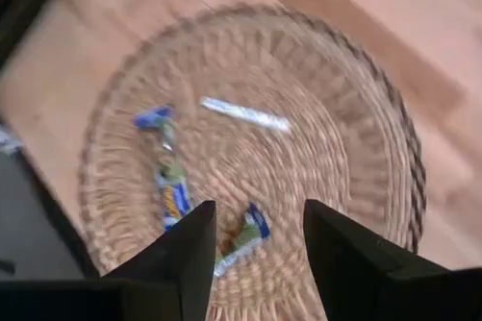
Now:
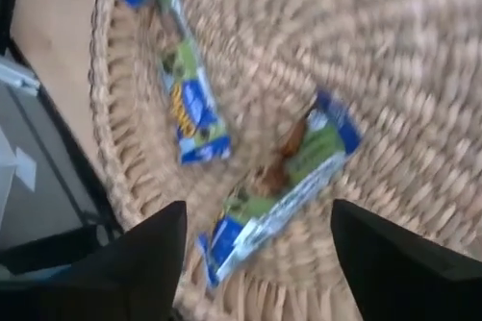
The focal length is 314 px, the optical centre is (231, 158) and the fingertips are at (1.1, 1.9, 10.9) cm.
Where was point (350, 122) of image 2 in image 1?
[265, 220]
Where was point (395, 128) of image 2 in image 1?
[284, 227]
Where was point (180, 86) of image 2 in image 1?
[171, 187]
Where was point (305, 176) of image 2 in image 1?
[240, 247]
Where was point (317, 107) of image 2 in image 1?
[249, 211]
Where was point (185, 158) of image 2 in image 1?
[168, 228]
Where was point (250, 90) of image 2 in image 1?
[212, 194]
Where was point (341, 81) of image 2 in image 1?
[261, 199]
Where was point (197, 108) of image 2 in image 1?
[180, 200]
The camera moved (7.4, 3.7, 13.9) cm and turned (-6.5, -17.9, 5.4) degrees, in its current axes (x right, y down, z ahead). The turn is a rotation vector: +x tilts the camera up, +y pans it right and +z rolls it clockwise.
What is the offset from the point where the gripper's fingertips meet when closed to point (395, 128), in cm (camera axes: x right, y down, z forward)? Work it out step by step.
Match in image 1: (284, 227)
Lens distortion: small
With the camera's turn undone = (284, 227) rotated by (6.5, 17.9, -5.4) degrees = (398, 185)
Disparity in y = 185 - 128 = 57 px
Pixels from centre = 185 - 158 = 27 px
Depth = (focal length · move down - pixels from centre · move ahead) / disparity = (314 · 3.7 - 27 · 13.9) / 57 = (1161.8 - 375.3) / 57 = 786.5 / 57 = 13.8 cm
Right of the camera = (x - centre x) · depth / focal length = (395 - 231) · 13.8 / 314 = 7.2 cm
Down from the camera = (y - centre y) · depth / focal length = (128 - 158) · 13.8 / 314 = -1.3 cm
Offset = (right, down, depth) - fingertips = (7.2, -1.3, 13.8) - (1.1, 1.9, 10.9) = (6.1, -3.2, 2.9) cm
Is that point where the fingertips would close? no
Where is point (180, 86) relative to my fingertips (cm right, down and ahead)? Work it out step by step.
Match in image 1: (171, 187)
Lens distortion: small
With the camera's turn undone = (171, 187) rotated by (6.5, 17.9, -5.4) degrees = (271, 152)
Disparity in x = 271 - 180 = 91 px
Pixels from centre = 271 - 231 = 40 px
Depth = (focal length · move right - pixels from centre · move ahead) / disparity = (314 · 7.4 - 40 · 13.9) / 91 = (2323.6 - 556) / 91 = 1767.6 / 91 = 19.4 cm
Right of the camera = (x - centre x) · depth / focal length = (180 - 231) · 19.4 / 314 = -3.2 cm
Down from the camera = (y - centre y) · depth / focal length = (86 - 158) · 19.4 / 314 = -4.4 cm
Offset = (right, down, depth) - fingertips = (-3.2, -4.4, 19.4) - (1.1, 1.9, 10.9) = (-4.3, -6.3, 8.5) cm
Is that point where the fingertips would close? no
